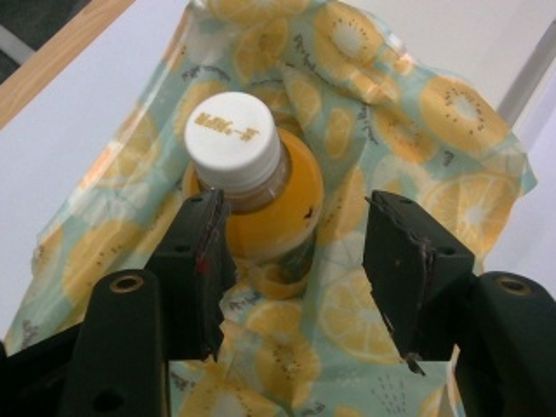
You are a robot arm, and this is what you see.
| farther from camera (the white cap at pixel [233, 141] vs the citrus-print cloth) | citrus-print cloth |
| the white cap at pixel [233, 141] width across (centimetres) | 3 |
